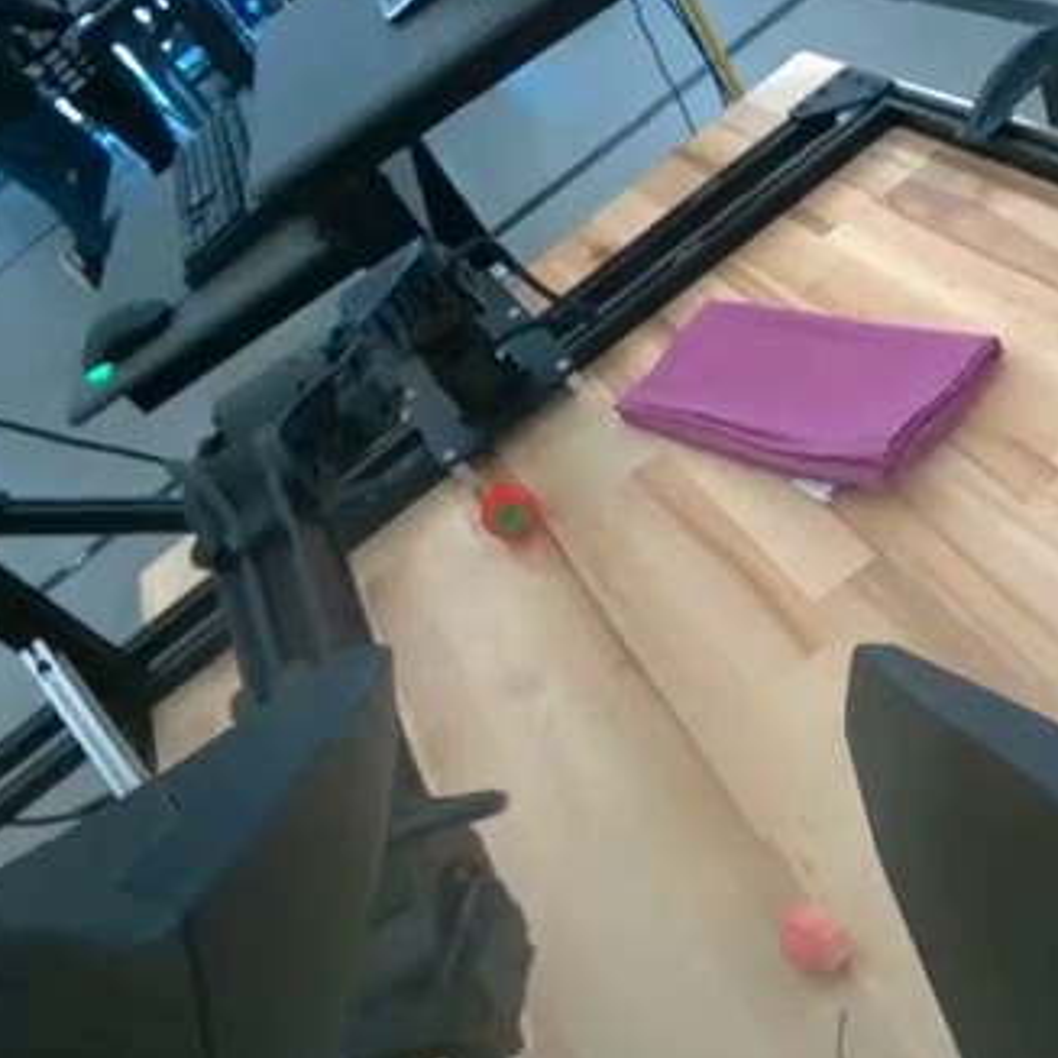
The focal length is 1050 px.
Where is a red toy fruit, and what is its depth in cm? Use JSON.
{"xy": [816, 943], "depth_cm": 42.4}
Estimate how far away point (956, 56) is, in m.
2.330
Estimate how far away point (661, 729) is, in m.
0.553
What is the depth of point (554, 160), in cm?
294.8
